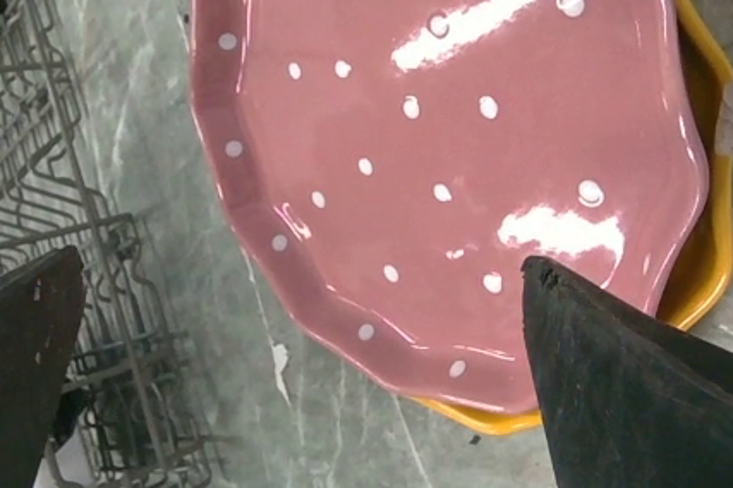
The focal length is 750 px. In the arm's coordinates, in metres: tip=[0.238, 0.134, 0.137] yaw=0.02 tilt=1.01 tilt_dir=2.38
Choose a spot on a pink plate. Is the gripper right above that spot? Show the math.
Pink plate: pixel (442, 107)
Going straight down, the gripper lands at: (571, 186)
Error right in the picture ≈ -0.044 m
Error up in the picture ≈ 0.019 m
Picture right, in the arm's axes = (cos(yaw), sin(yaw)) = (cos(0.02), sin(0.02)) = (1.000, 0.020)
Picture up, in the arm's axes = (-sin(yaw), cos(yaw)) = (-0.020, 1.000)
Move = error right × picture right + error up × picture up = -0.044 × (1.000, 0.020) + 0.019 × (-0.020, 1.000) = (-0.044, 0.018) m
Target = tip + move = (0.238, 0.134) + (-0.044, 0.018) = (0.194, 0.152) m
Distance to move = √((-0.044)² + 0.018²) = 0.048 m
Lined up (within 0.02 m)? 0.048 ≥ 0.02, so no
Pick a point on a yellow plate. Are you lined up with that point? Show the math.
Yellow plate: pixel (704, 267)
Going straight down, the gripper lands at: (571, 186)
Error right in the picture ≈ 0.038 m
Error up in the picture ≈ -0.015 m
Picture right, in the arm's axes = (cos(yaw), sin(yaw)) = (cos(0.02), sin(0.02)) = (1.000, 0.020)
Picture up, in the arm's axes = (-sin(yaw), cos(yaw)) = (-0.020, 1.000)
Move = error right × picture right + error up × picture up = 0.038 × (1.000, 0.020) + (-0.015) × (-0.020, 1.000) = (0.038, -0.014) m
Target = tip + move = (0.238, 0.134) + (0.038, -0.014) = (0.276, 0.120) m
Distance to move = √(0.038² + (-0.014)²) = 0.040 m
Lined up (within 0.02 m)? 0.040 ≥ 0.02, so no
